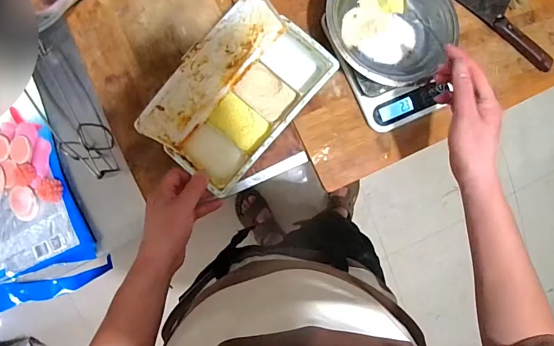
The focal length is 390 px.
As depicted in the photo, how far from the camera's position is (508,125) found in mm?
1255

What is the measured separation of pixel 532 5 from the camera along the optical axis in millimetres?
493

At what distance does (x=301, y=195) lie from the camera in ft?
4.314

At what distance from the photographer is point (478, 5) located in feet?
1.601

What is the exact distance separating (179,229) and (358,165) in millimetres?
249

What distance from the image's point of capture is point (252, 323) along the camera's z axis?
0.306 meters

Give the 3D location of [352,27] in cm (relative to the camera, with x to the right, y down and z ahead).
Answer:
(9.6, -18.6, 46.4)

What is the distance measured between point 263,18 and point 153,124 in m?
0.172

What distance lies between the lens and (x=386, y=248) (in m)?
1.311

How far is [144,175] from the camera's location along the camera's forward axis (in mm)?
503

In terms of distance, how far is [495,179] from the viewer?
1.130ft

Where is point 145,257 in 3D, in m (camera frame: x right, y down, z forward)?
(-0.139, 0.087, 0.388)

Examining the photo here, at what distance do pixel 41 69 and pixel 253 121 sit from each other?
0.354 meters

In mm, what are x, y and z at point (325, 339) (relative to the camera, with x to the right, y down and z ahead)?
(40, 135, 294)

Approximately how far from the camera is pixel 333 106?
1.653ft
